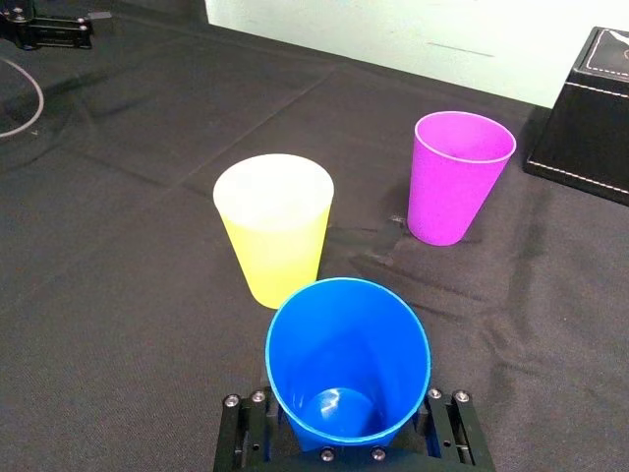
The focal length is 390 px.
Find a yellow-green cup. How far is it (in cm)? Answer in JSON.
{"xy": [271, 197], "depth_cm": 23.5}
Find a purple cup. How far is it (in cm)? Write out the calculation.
Position in the image: (464, 149)
Edge pixels: (410, 230), (478, 115)
Apparent size = √((478 − 410)² + (230 − 115)²) = 134 px
Physical size ≈ 9.3 cm
Distance from the camera = focal length × physical size / apparent size = 390 × 9.3 / 134 = 27.1 cm
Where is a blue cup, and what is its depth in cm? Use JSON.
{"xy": [348, 353], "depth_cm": 18.2}
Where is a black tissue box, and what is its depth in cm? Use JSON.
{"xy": [580, 152], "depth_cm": 32.3}
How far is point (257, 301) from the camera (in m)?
0.255
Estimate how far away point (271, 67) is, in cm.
52.0
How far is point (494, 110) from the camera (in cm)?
44.2
